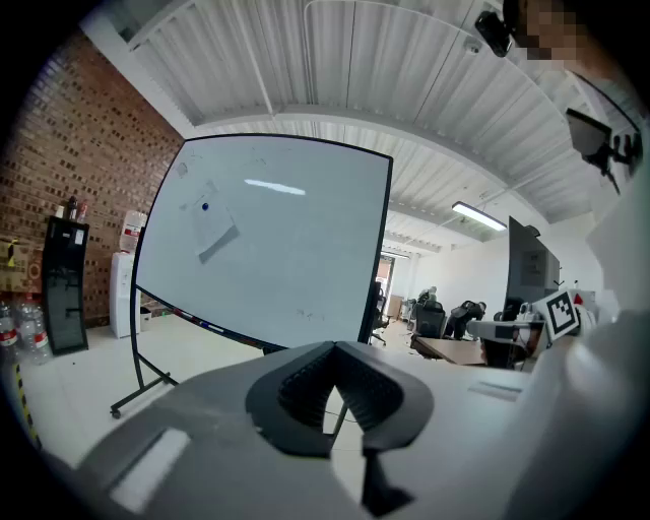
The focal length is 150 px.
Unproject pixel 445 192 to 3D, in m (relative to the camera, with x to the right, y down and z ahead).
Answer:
(1.983, -1.192, 2.069)

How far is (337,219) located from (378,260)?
208 millimetres

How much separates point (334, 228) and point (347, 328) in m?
0.36

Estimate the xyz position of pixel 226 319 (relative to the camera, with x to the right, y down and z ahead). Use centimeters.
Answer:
(-36.9, 20.8, 48.7)

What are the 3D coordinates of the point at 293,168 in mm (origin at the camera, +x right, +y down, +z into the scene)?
(-136, -379, 544)

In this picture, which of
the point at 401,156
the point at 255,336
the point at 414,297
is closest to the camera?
the point at 255,336

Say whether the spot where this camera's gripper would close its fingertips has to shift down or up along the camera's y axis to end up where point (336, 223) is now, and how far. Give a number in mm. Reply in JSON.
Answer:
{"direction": "up", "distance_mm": 194}

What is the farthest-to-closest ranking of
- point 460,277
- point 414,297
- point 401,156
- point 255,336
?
point 414,297
point 460,277
point 401,156
point 255,336

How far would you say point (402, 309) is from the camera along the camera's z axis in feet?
15.23

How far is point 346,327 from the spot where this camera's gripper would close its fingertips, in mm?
442

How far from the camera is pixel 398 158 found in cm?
172.0

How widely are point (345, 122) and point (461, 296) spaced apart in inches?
201.32

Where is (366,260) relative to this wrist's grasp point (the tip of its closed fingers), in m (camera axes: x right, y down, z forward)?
(0.130, -0.063, 0.424)

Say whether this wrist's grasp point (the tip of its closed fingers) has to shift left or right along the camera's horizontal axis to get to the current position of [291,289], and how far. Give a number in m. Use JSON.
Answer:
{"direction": "left", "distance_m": 0.129}

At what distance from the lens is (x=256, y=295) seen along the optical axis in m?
0.50

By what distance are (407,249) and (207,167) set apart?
206.01 inches

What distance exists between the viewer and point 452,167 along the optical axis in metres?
1.49

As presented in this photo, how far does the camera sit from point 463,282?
3668 millimetres

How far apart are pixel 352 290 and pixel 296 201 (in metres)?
0.38

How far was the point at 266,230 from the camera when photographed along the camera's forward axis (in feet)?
1.72

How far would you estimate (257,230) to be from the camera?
52.3cm

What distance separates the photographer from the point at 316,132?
5.221 ft

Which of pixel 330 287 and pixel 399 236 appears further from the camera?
pixel 399 236

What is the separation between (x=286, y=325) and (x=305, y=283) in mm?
160

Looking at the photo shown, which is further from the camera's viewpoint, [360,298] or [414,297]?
[414,297]

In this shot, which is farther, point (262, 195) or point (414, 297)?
point (414, 297)

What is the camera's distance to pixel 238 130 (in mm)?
1603
